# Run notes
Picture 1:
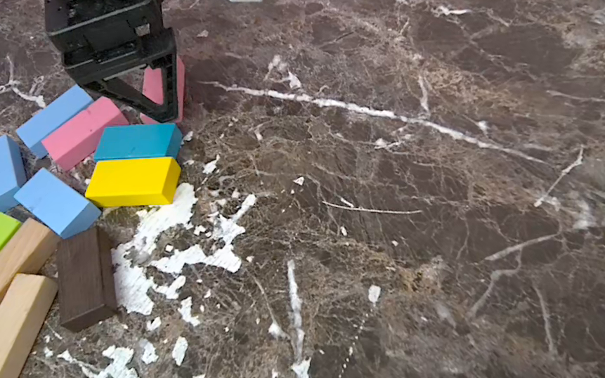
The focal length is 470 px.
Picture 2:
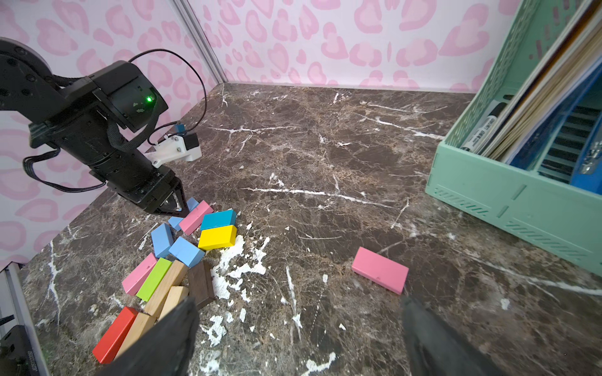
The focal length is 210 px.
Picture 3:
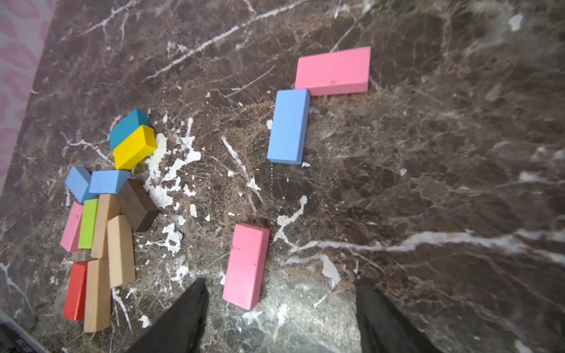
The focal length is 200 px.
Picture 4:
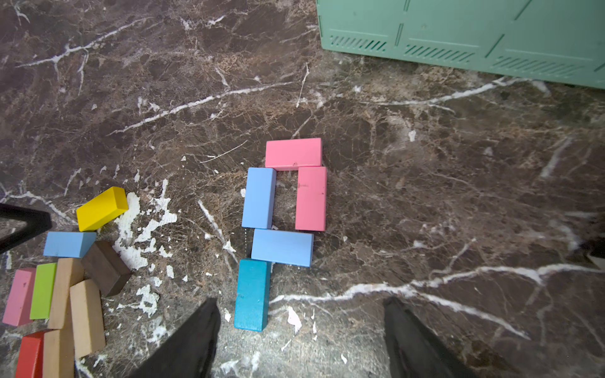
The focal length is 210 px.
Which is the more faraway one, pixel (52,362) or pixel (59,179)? pixel (59,179)
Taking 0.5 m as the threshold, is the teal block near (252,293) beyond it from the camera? No
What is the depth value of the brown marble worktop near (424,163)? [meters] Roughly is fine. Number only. 0.21
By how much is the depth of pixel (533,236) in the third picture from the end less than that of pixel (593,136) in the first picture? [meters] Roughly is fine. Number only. 0.06
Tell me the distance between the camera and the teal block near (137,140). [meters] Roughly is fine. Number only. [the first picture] 0.37
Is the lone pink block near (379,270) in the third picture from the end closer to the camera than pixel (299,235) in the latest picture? No
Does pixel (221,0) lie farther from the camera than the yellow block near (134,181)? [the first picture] Yes
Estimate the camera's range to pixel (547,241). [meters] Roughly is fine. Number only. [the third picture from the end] 0.23
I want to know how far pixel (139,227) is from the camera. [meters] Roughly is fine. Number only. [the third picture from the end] 0.44
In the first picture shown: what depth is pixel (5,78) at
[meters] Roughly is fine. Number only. 0.48
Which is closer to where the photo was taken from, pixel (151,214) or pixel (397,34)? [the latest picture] pixel (397,34)
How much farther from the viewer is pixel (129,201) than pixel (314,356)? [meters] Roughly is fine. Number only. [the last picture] 0.08
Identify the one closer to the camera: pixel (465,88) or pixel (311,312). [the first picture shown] pixel (311,312)
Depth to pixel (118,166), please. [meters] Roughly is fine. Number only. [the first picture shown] 0.36
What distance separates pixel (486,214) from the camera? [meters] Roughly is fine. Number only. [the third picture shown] 0.13
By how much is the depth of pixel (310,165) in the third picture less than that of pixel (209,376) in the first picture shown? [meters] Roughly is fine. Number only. 0.10
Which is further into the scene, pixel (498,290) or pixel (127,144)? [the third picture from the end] pixel (127,144)
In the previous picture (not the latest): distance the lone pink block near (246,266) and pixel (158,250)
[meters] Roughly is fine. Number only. 0.13
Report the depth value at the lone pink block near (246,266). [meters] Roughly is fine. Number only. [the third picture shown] 0.17
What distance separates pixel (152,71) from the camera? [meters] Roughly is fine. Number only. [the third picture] 0.29
